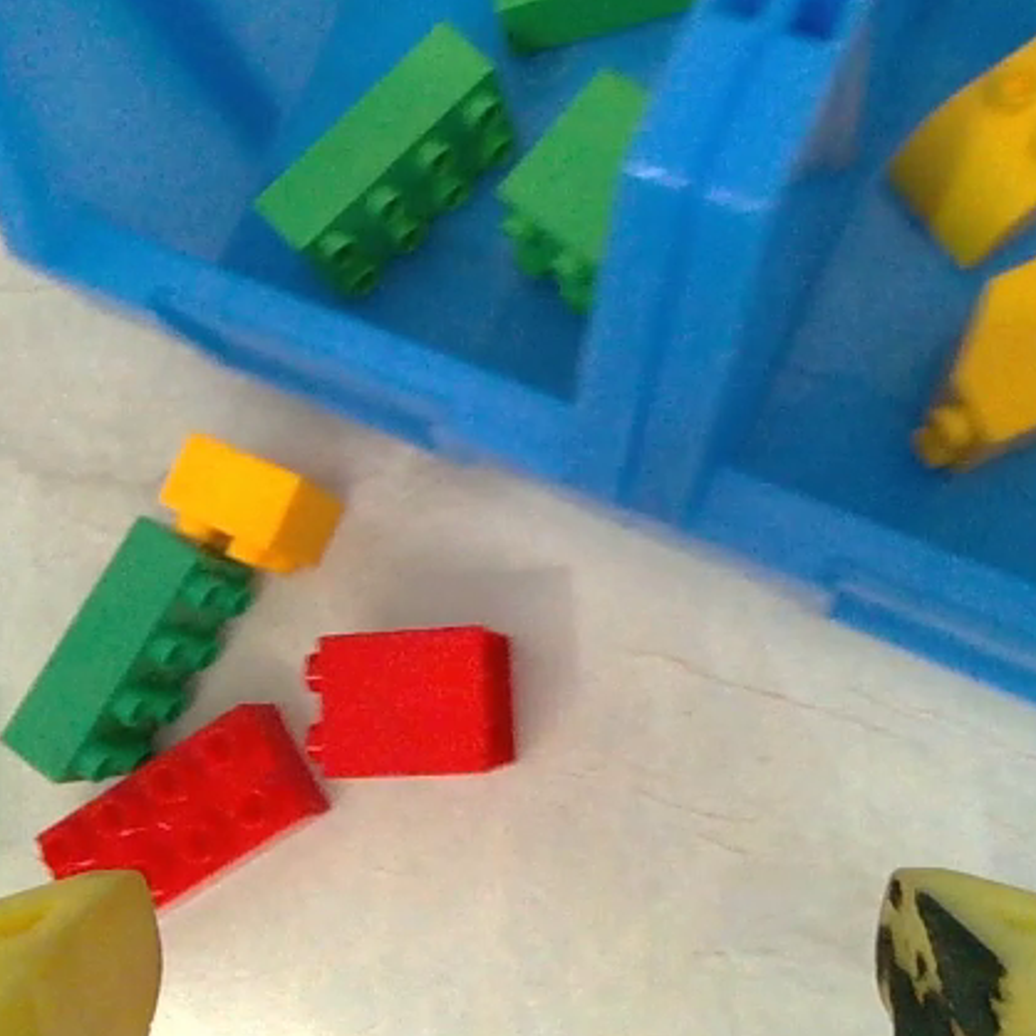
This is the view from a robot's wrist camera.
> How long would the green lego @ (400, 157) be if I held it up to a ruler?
Around 6.2 centimeters long.
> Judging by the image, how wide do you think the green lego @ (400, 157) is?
About 3.3 centimeters, judging by the image.
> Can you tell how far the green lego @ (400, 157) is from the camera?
Somewhere near 22.8 centimeters.
